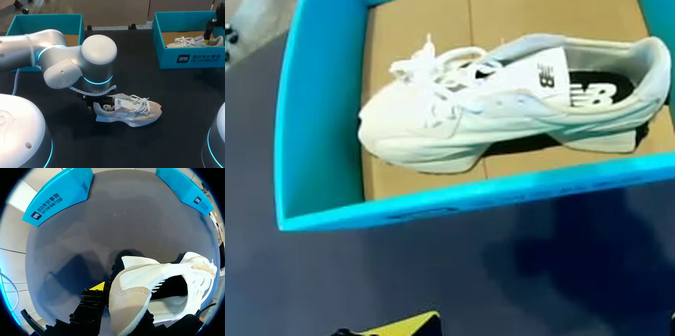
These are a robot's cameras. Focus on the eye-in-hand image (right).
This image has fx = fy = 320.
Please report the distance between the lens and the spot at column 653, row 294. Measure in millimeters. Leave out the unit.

261

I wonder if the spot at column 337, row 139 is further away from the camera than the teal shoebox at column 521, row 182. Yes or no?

yes

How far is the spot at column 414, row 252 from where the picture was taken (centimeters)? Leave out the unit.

34.0

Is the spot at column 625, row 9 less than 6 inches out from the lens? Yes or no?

no

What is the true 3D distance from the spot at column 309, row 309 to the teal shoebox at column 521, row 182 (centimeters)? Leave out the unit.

35.7

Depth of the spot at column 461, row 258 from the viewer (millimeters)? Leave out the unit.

324

